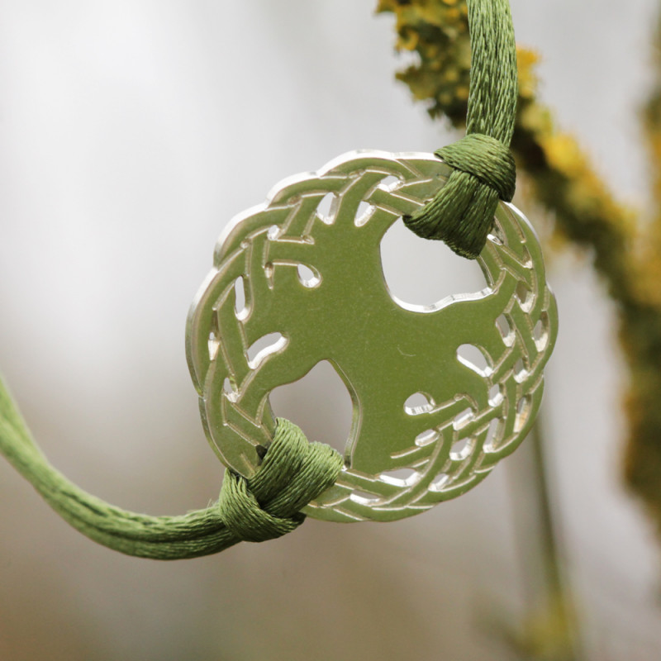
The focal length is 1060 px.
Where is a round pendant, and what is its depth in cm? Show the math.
Location: (370, 337)
Opposite edges: (216, 253), (531, 424)
Apparent span = √((531 − 216)² + (424 − 253)²) = 358 px
Real span ≈ 1.9 cm
Distance = focal length × real span / apparent span = 1060 × 1.9 / 358 = 5.6 cm
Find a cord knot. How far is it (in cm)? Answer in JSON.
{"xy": [468, 194], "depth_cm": 5.5}
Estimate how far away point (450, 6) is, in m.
0.07
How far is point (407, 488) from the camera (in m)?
0.06
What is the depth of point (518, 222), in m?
0.06
